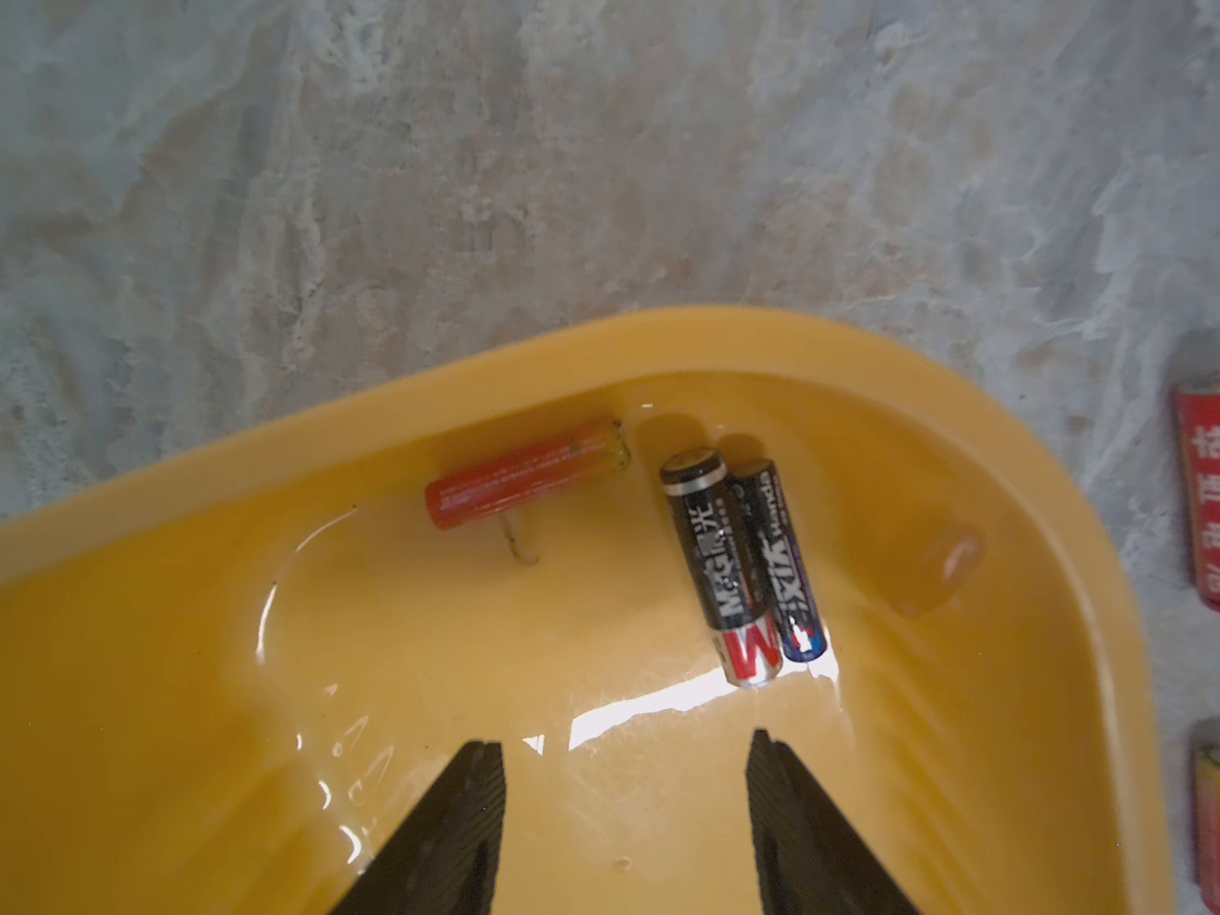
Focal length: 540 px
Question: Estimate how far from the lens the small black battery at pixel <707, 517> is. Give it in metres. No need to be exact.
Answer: around 0.11 m

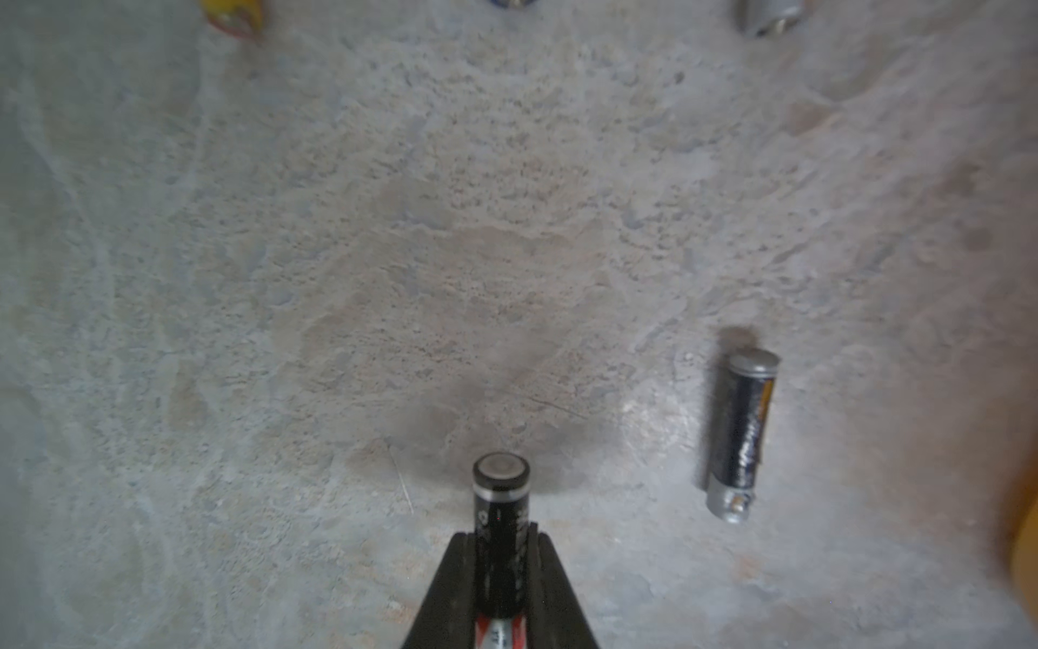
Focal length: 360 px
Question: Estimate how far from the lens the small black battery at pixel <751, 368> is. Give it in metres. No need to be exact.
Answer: around 0.08 m

